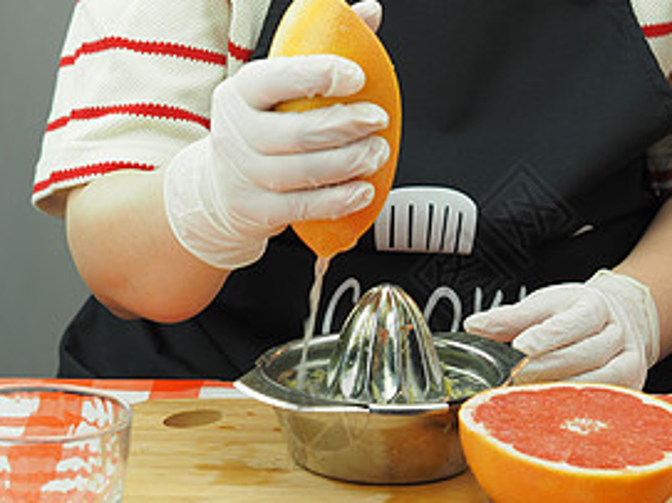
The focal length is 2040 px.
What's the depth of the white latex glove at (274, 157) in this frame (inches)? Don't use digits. forty-one inches
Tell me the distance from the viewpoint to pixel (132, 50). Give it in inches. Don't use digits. forty-nine inches
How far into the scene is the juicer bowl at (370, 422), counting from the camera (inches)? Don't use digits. thirty-nine inches
